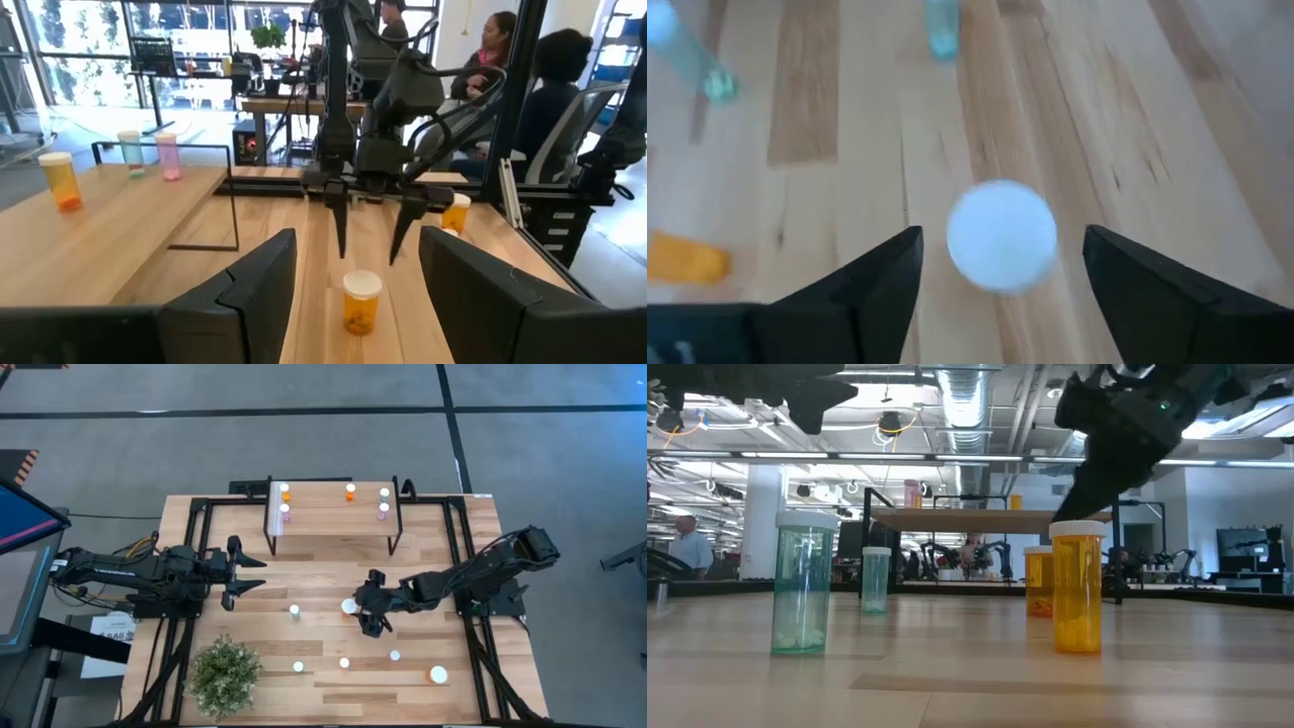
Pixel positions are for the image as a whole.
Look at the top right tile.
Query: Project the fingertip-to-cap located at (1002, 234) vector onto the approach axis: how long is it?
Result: 2.0 cm ahead.
